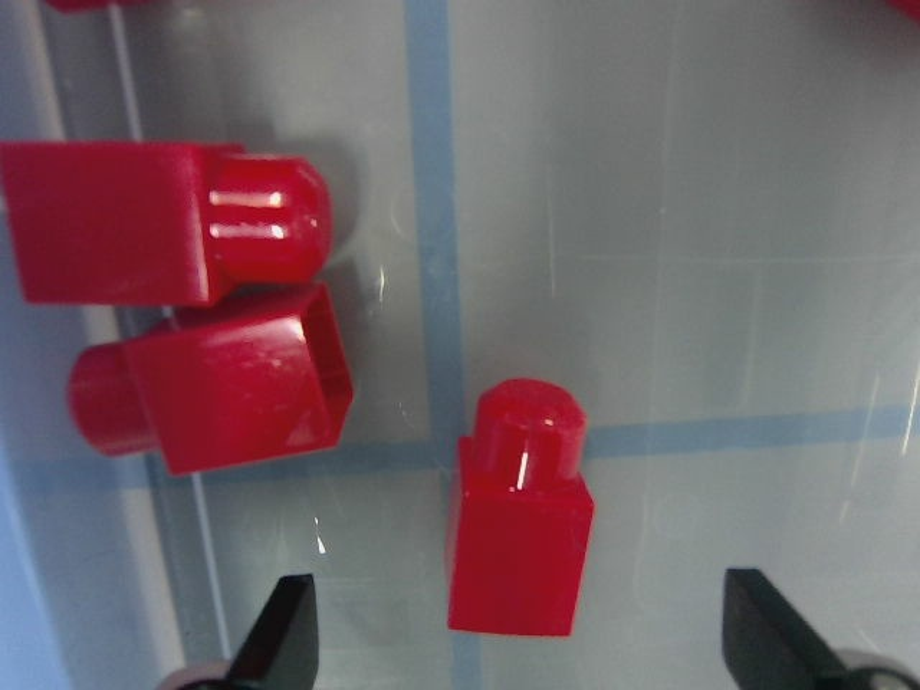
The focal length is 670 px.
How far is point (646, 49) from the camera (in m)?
0.157
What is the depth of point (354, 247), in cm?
16.6
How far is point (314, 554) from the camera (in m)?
0.192
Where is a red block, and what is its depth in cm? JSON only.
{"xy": [519, 531], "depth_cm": 15.0}
